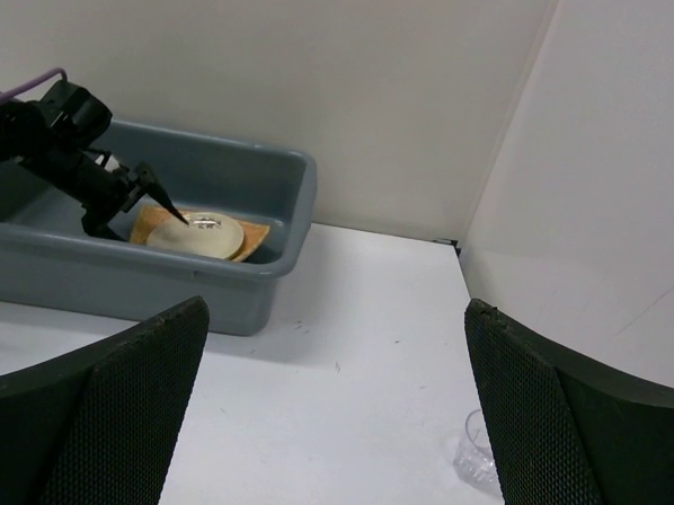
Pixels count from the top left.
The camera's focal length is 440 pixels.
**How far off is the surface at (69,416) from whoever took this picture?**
~7.9 centimetres

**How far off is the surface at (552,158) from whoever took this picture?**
~61.8 centimetres

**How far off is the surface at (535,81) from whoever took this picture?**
~70.2 centimetres

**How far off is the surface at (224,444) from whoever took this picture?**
~49.0 centimetres

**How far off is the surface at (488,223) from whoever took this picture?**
~81.5 centimetres

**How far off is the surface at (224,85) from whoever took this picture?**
~76.9 centimetres

